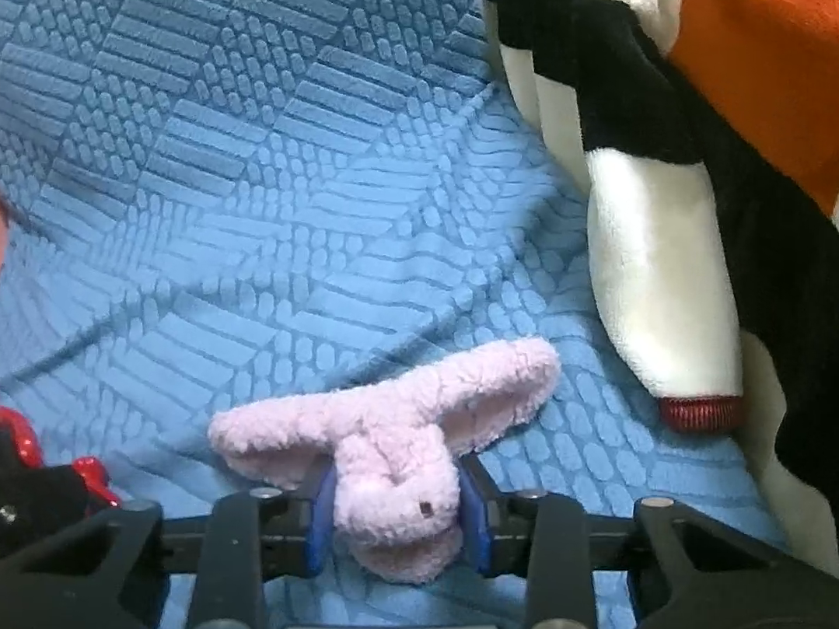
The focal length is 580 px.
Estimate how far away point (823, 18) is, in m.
0.096
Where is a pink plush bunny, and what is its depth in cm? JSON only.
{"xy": [393, 438], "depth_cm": 13.8}
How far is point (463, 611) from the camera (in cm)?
13.3
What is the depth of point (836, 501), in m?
0.113
